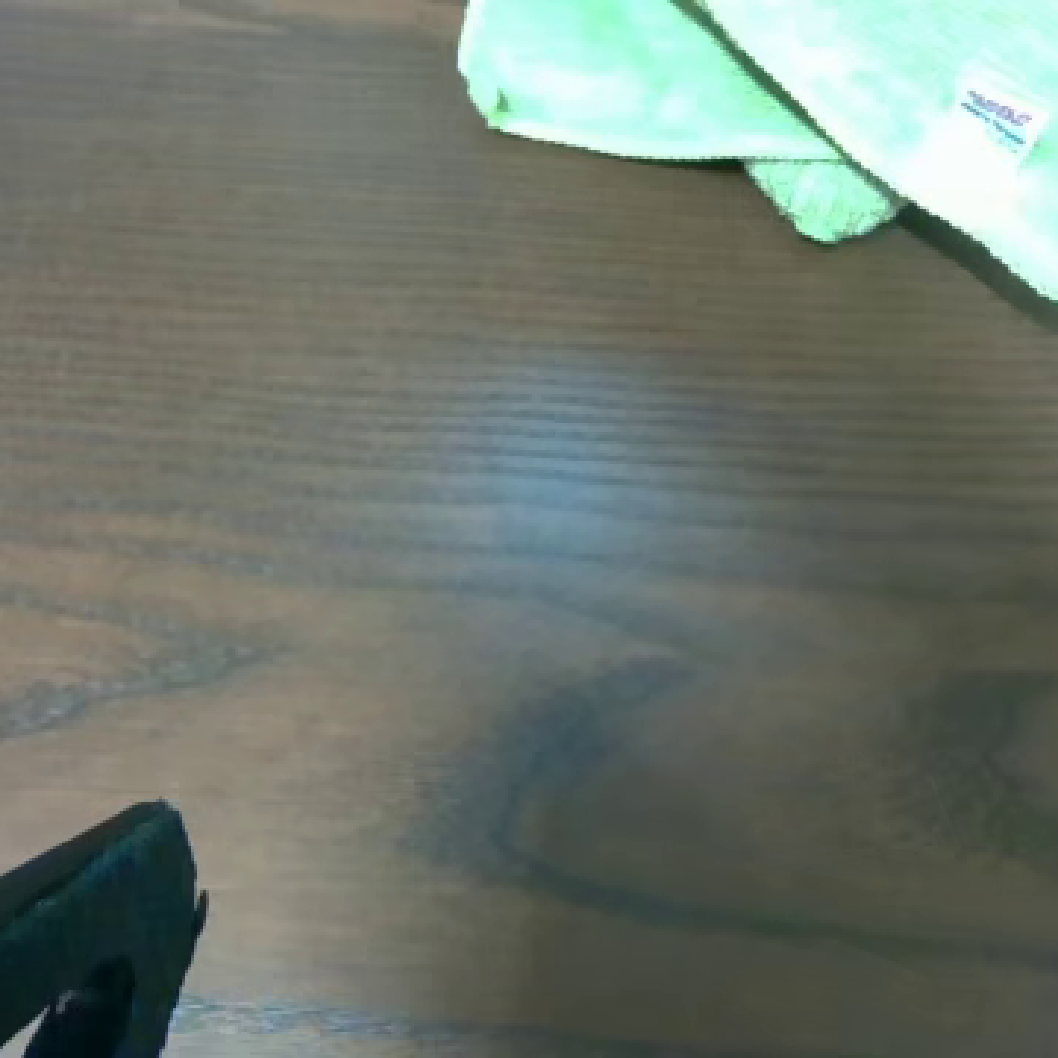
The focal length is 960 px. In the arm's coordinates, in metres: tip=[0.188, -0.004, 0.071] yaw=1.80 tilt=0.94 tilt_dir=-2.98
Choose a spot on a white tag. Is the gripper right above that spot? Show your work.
White tag: at (994, 116)
Spot straight below the gripper: (595, 950)
Offset right in the picture ≈ 0.082 m
Offset up in the picture ≈ 0.170 m
Picture right, in the arm's axes = (cos(yaw), sin(yaw)) = (cos(1.80), sin(1.80)) = (-0.227, 0.974)
Picture up, in the arm's axes = (-sin(yaw), cos(yaw)) = (-0.974, -0.227)
Move = offset right × picture right + offset up × picture up = 0.082 × (-0.227, 0.974) + 0.170 × (-0.974, -0.227) = (-0.184, 0.041) m
Target = tip + move = (0.188, -0.004) + (-0.184, 0.041) = (0.004, 0.037) m
Distance to move = √((-0.184)² + 0.041²) = 0.189 m
Lined up (within 0.02 m)? 0.189 ≥ 0.02, so no
